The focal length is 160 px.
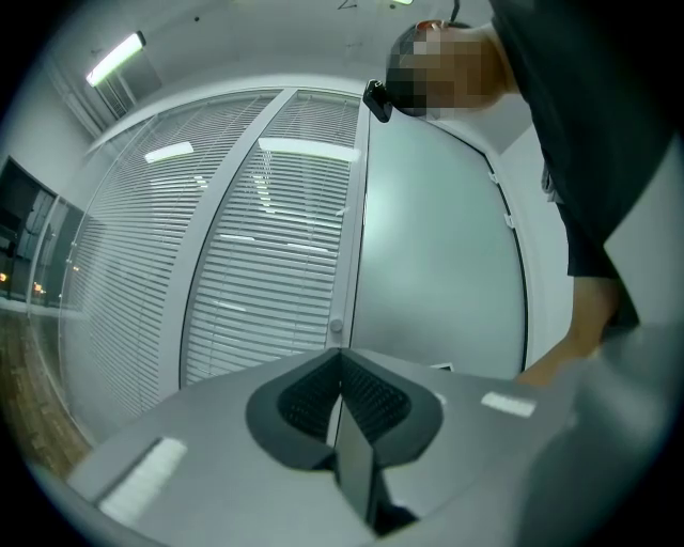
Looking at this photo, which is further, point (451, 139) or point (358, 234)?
point (451, 139)

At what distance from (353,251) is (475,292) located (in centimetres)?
45.6

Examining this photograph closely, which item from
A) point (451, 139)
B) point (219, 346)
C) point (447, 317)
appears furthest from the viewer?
point (451, 139)

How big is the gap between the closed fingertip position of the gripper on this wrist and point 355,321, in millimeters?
295

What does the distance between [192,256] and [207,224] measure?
0.323ft

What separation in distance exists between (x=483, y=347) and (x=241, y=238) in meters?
0.850

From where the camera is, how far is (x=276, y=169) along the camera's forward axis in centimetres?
45.1

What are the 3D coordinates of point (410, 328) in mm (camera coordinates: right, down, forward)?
(193, 158, 410)

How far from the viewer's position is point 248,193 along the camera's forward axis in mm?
417

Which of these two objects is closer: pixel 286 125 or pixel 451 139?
pixel 286 125

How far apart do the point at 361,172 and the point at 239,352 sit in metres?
0.636

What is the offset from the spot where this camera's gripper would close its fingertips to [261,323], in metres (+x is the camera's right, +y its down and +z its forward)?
(-0.197, 0.071, 0.242)

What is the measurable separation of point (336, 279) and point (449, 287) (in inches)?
14.25

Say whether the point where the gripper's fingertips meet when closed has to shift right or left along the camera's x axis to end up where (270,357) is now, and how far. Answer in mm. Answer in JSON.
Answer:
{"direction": "left", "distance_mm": 173}

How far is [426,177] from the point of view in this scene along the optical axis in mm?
549

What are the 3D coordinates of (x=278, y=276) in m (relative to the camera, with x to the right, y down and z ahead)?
(-0.154, 0.012, 0.382)

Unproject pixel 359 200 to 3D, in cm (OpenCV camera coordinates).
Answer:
(5.7, -21.7, 46.7)

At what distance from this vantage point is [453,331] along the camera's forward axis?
0.425 meters

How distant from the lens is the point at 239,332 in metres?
0.337

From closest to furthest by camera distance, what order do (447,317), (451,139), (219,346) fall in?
(219,346)
(447,317)
(451,139)

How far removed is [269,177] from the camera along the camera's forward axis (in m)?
0.440

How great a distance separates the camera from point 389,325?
404 mm

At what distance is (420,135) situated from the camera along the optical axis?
0.626 m

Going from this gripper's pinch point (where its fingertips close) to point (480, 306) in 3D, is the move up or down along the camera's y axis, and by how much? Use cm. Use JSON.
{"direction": "down", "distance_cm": 7.0}

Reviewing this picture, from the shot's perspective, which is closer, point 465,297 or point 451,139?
point 465,297

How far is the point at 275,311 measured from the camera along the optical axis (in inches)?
14.28

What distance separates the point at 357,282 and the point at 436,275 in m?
0.256
